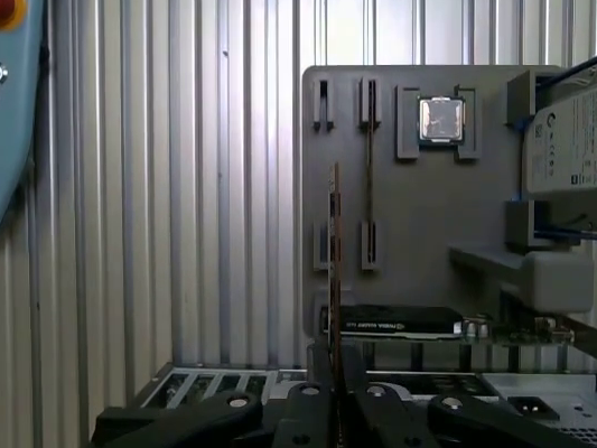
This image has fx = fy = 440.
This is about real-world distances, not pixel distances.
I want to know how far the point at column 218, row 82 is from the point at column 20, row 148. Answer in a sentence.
I get 15.6 centimetres.
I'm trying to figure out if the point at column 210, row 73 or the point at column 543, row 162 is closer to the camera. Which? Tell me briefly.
Going with the point at column 543, row 162.
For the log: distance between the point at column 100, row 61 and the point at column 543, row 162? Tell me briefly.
About 34.8 centimetres, straight-line.
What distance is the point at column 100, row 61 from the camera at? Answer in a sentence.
The depth is 35.7 centimetres.
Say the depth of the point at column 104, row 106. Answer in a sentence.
The camera is 35.8 centimetres from the point at column 104, row 106.
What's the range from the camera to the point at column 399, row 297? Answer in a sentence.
I'd say 34.9 centimetres.
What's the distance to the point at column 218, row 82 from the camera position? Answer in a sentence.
It's about 35.5 centimetres away.
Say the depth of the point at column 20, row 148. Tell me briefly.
32.5 centimetres.
